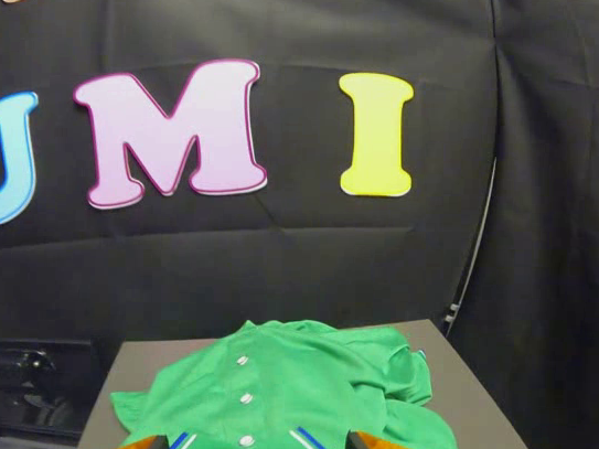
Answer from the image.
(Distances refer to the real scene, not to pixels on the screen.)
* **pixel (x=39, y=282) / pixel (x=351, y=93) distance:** 79.8 centimeters.
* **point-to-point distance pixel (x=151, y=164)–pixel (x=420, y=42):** 65.0 centimeters.
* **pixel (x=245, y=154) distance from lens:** 67.9 centimeters.
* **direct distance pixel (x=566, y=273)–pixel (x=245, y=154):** 73.2 centimeters.
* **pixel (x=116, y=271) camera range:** 67.0 centimeters.
